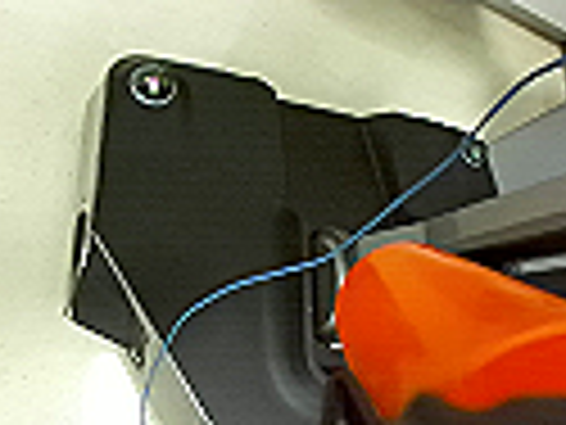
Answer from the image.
Prompt: How far from the camera would you say the surface at (400, 83) is? In cm, please. Leave out the unit.
Response: 110.7

Prompt: Which is closest to the camera between the surface at (432, 327) and the surface at (287, 359)?
Response: surface at (432, 327)

Prompt: Depth to the surface at (473, 187), please. In cm, please. Leave out the unit.
Response: 68.8

Prompt: How far is the surface at (92, 56) from where the picture was taken? In cm, please. Leave out the unit.
Response: 77.5

